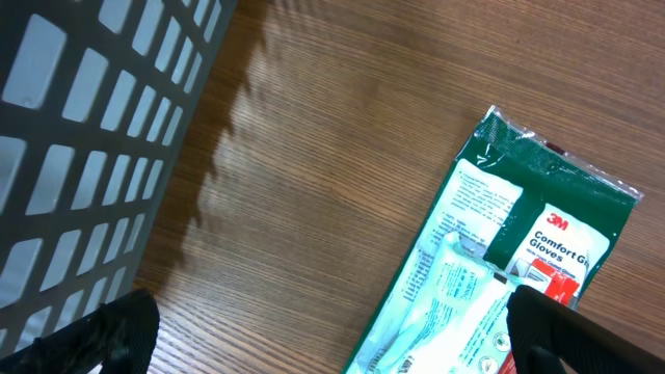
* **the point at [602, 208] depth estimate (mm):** 255
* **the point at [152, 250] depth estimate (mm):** 267
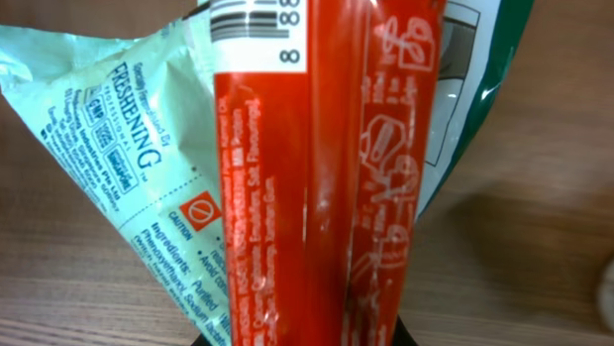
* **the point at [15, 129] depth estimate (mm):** 186
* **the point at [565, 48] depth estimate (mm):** 197
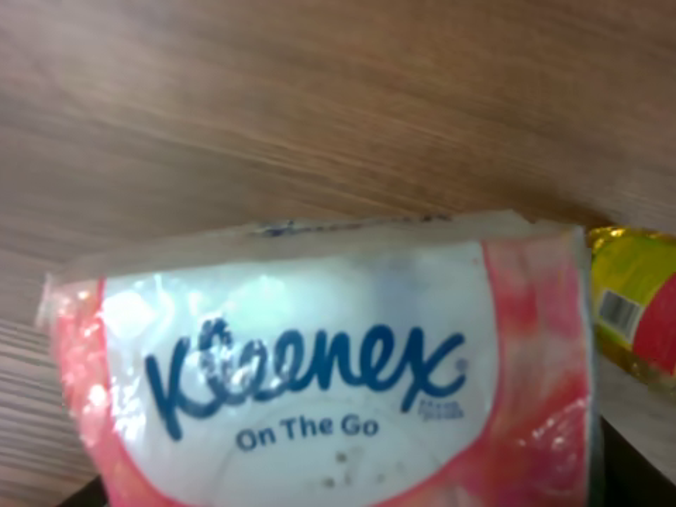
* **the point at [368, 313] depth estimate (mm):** 45
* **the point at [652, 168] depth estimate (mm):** 237
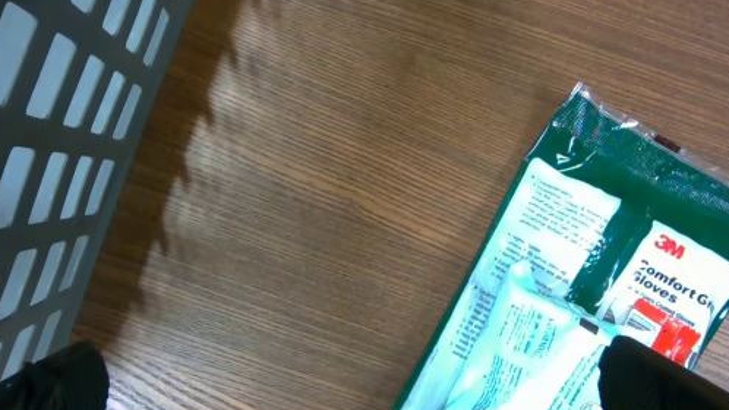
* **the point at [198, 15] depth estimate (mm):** 268
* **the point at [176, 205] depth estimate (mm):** 266
